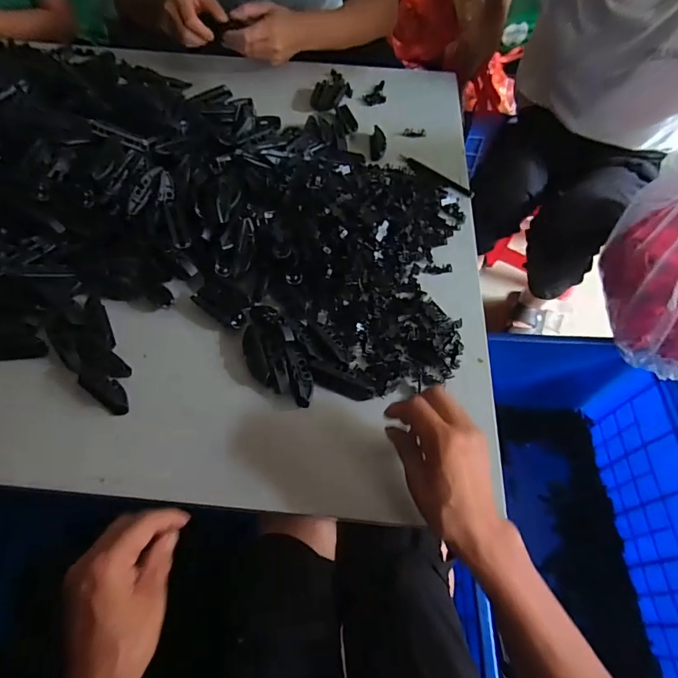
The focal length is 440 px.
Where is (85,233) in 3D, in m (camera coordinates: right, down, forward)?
(-0.303, -0.127, 0.527)

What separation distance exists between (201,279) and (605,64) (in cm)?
80.2

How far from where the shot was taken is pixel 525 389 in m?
1.025

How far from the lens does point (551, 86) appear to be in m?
0.902

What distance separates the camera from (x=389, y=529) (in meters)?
0.453

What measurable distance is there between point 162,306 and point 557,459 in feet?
2.969

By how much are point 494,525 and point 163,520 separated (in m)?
0.255

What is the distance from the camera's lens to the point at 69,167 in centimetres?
56.2

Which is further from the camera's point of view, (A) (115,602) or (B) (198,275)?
(B) (198,275)

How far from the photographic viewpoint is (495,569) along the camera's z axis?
321mm

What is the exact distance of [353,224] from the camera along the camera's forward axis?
0.522 metres

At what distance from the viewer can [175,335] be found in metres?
0.487

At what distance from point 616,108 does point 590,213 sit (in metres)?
0.190

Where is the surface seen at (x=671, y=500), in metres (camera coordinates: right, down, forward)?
(0.578, 0.280, 0.765)

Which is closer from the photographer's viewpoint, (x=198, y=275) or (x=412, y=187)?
(x=198, y=275)

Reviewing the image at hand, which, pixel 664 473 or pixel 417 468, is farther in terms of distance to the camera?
pixel 664 473

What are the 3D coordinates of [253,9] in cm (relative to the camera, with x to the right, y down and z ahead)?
(-14.3, -55.1, 73.8)

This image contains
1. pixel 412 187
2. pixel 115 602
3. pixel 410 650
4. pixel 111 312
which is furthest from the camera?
pixel 412 187

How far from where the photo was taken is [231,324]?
18.88 inches

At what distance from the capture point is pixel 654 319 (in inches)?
26.81

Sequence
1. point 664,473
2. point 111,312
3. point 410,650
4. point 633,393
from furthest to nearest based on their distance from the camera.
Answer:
point 633,393 → point 664,473 → point 111,312 → point 410,650

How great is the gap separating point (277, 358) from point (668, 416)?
73.1 cm

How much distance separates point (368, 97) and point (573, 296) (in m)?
0.787
